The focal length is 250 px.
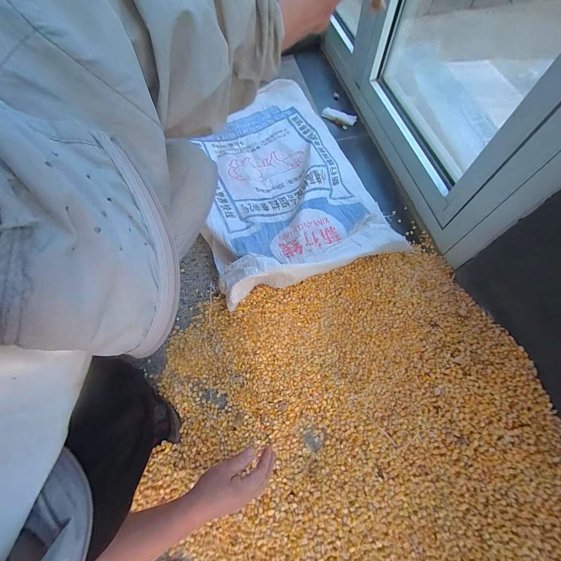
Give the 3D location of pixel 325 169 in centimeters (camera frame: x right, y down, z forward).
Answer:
(13.0, -32.0, 72.9)

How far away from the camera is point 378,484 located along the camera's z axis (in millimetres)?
464

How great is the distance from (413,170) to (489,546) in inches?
38.62

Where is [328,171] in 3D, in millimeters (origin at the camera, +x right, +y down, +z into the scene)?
(141, -320, 739)

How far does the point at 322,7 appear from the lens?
329 mm

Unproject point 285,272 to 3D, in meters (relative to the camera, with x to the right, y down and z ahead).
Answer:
(0.009, -0.015, 0.499)

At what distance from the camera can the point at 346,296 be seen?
1.981ft

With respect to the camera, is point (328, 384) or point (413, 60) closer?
point (328, 384)

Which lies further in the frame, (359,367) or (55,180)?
(359,367)

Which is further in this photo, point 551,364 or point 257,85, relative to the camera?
point 551,364

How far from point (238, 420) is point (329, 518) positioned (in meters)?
0.231

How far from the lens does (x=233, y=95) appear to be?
0.300m

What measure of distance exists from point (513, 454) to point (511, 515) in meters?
0.092

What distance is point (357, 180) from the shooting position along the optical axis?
776mm

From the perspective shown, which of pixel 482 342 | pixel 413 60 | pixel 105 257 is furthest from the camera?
pixel 413 60

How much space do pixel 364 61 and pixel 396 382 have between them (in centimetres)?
107.7

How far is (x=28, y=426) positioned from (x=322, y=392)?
45.8 centimetres

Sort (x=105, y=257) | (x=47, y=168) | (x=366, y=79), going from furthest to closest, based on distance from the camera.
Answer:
(x=366, y=79)
(x=105, y=257)
(x=47, y=168)

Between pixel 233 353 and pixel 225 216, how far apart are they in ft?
1.137

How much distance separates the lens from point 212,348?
1.884 feet

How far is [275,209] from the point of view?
0.676 m

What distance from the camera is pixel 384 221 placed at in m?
0.661

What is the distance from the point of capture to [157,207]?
17.3cm
